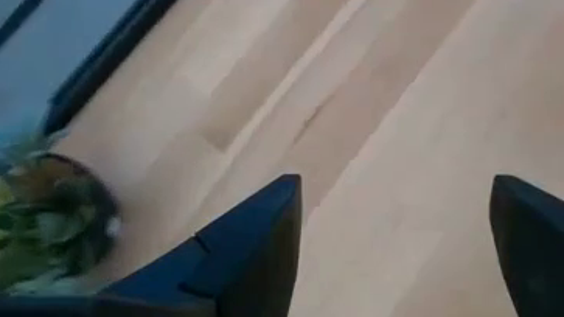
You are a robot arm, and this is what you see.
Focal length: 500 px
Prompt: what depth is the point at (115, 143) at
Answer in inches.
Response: 18.9 in

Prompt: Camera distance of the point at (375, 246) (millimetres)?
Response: 381 mm

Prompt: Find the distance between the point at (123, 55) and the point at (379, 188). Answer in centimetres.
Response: 28.1 cm

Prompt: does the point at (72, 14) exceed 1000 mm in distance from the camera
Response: Yes

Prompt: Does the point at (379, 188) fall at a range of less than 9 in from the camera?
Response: No

